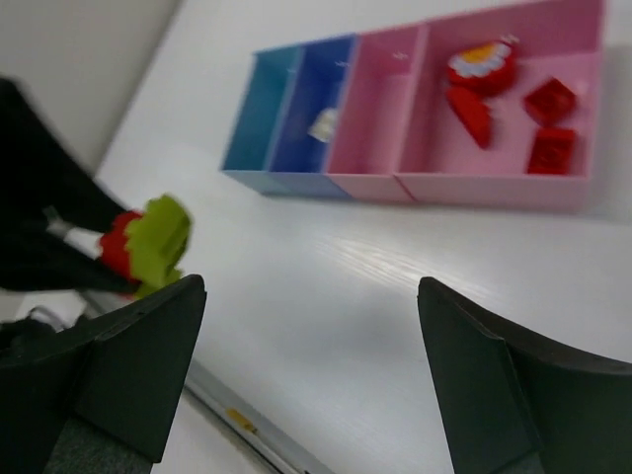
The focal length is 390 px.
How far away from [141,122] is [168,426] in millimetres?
719

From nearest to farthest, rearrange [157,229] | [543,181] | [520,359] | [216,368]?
[520,359] < [157,229] < [543,181] < [216,368]

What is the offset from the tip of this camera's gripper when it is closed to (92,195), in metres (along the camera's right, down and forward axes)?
(-0.137, -0.043, 0.087)

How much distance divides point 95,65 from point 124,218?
0.637m

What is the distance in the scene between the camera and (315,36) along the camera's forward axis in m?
0.551

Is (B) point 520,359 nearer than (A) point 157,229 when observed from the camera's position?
Yes

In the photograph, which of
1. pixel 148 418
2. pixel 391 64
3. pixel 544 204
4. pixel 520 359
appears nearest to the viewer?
pixel 520 359

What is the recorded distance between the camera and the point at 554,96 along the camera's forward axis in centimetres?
34.1

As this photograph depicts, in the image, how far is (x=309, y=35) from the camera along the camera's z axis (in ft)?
1.832

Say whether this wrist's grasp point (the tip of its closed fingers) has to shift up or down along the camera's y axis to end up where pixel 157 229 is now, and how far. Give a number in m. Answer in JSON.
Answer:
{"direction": "up", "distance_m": 0.021}

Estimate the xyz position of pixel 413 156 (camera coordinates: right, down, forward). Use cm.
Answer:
(8.6, -7.6, 37.8)

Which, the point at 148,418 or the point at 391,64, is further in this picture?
the point at 391,64

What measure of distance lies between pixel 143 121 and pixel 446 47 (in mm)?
560

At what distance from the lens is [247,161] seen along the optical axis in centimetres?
49.7

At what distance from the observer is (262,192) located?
1.691ft

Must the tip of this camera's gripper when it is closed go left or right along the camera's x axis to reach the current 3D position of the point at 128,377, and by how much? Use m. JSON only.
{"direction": "left", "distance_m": 0.042}

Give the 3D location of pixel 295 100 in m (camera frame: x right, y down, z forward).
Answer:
(-0.034, -0.156, 0.451)

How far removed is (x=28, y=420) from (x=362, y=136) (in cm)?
41.5

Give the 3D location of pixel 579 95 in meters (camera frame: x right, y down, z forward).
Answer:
(0.234, -0.128, 0.353)

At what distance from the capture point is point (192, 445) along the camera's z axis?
17.94 inches

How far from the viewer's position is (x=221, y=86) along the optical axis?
627 millimetres

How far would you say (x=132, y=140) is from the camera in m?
0.714

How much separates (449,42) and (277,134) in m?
0.203

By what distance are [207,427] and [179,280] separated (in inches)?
15.44

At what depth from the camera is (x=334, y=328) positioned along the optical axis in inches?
16.25

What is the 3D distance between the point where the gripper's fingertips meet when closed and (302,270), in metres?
0.305

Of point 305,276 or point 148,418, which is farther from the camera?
point 305,276
